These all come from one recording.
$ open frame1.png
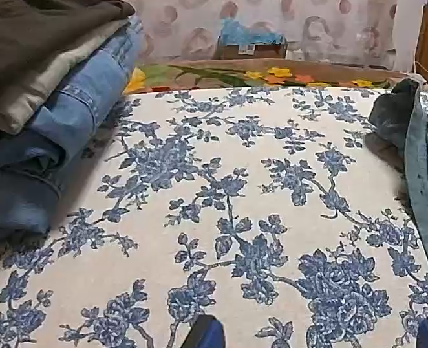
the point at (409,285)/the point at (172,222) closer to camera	point at (409,285)
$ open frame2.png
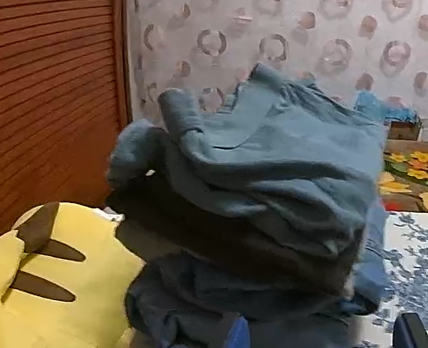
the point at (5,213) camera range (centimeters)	70
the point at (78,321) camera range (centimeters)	44
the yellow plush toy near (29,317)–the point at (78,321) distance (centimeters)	6
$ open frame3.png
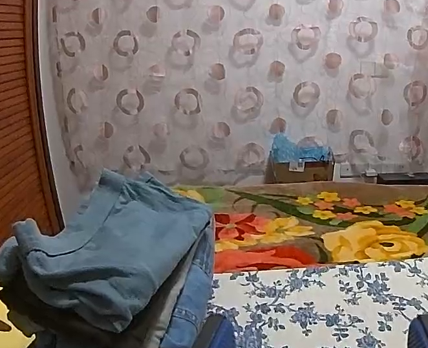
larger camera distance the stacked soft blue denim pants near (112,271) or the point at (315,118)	point at (315,118)
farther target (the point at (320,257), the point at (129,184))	point at (320,257)
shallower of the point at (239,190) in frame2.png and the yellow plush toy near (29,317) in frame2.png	point at (239,190) in frame2.png
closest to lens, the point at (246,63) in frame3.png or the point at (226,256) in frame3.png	point at (226,256) in frame3.png
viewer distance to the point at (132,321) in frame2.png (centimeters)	24
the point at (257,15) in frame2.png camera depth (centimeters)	193
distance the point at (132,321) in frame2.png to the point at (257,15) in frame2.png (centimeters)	193
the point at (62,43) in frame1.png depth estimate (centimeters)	25
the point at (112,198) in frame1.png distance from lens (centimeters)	27
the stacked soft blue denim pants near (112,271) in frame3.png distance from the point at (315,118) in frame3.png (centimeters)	196
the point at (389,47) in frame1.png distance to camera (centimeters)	202
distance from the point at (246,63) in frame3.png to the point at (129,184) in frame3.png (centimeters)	173
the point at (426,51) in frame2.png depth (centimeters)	179
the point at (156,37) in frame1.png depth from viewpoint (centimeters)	200
